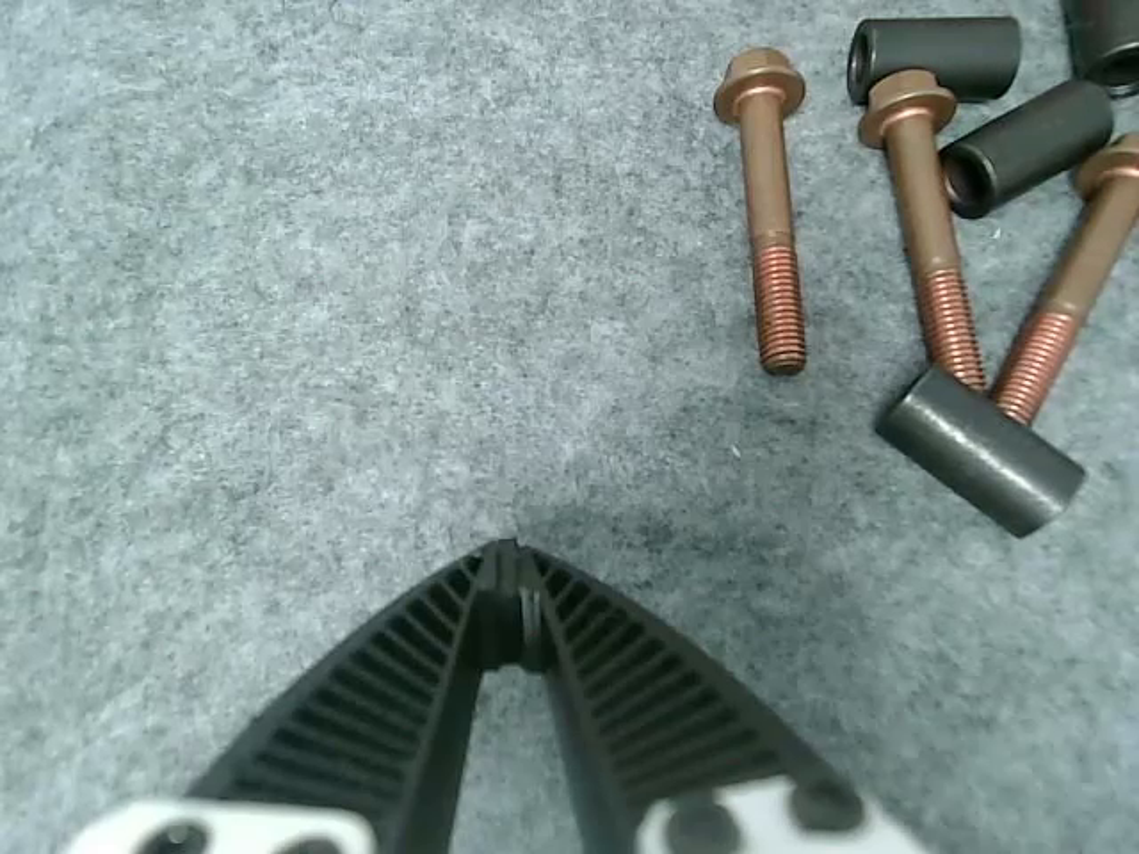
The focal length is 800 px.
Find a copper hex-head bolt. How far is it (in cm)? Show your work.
Pixel: (760, 89)
Edge pixels: (759, 48), (759, 346)
Size in pixels = 346 - 48 = 298 px
Physical size: about 6.9 cm
Distance = focal length * physical size / size in pixels = 800 * 6.9 / 298 = 18.5 cm
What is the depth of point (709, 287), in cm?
18.1
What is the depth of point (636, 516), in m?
0.164
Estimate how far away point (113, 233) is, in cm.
19.0
